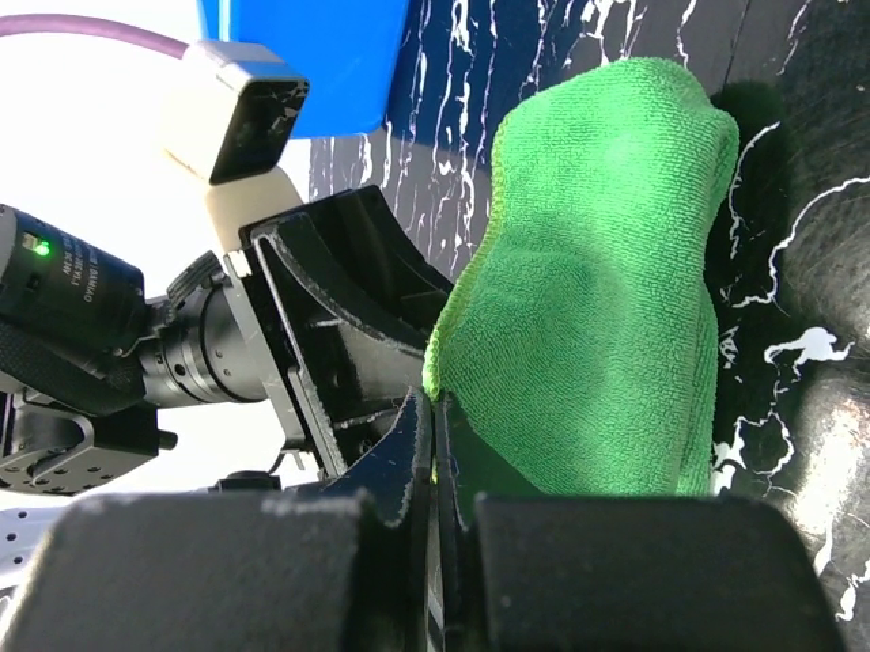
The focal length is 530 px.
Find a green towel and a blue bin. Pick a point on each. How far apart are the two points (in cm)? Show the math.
Green towel: at (572, 345), depth ~ 16.6 cm
Blue bin: at (343, 44), depth ~ 36.3 cm
Offset in the image plane ~ 22.9 cm
Depth offset = 36.3 - 16.6 = 19.7 cm
Straight-line distance = sqrt(offset in the image plane**2 + depth offset**2) = sqrt(22.9**2 + 19.7**2) = 30.2 cm
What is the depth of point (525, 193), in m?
0.189
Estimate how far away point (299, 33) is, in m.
0.341
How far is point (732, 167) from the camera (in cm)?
16.1
